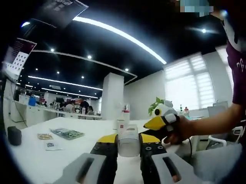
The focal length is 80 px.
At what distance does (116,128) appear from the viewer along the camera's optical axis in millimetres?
360

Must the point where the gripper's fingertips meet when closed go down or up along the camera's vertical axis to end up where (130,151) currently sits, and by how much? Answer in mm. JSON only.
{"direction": "down", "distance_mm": 21}

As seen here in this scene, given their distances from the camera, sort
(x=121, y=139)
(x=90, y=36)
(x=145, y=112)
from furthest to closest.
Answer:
(x=145, y=112), (x=90, y=36), (x=121, y=139)

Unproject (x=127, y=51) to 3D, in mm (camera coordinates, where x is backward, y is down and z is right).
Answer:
(-2231, -1391, 16)

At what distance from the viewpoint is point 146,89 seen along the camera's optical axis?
10.667 feet

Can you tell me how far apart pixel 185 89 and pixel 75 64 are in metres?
4.125

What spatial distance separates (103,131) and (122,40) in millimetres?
2236

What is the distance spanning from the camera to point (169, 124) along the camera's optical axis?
0.157 meters

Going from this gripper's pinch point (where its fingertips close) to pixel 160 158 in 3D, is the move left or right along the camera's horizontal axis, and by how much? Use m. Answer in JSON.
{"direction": "right", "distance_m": 0.032}

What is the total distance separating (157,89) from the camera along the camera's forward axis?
2828mm

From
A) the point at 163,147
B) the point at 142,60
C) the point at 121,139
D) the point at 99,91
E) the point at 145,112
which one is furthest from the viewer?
the point at 99,91

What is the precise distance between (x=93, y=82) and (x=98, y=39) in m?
2.872

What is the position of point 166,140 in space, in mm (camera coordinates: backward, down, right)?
(-192, 127, 116)

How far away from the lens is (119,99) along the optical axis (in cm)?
319.9

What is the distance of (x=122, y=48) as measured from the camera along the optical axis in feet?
6.889

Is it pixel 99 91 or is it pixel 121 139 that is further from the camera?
pixel 99 91

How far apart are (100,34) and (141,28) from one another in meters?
1.064

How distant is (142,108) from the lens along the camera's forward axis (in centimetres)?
320.8

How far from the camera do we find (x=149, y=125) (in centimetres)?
13.1

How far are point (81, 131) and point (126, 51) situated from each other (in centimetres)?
246.5

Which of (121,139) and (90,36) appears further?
(90,36)

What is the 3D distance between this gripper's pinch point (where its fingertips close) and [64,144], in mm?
187

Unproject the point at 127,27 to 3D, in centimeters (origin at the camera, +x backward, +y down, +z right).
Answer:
(-139.8, -165.2, 3.1)

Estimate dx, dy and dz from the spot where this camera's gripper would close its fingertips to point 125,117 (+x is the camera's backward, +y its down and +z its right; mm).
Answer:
(-237, 44, -4)

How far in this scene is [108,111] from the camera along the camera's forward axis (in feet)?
9.458

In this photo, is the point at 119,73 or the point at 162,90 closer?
the point at 162,90

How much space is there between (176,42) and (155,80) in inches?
65.90
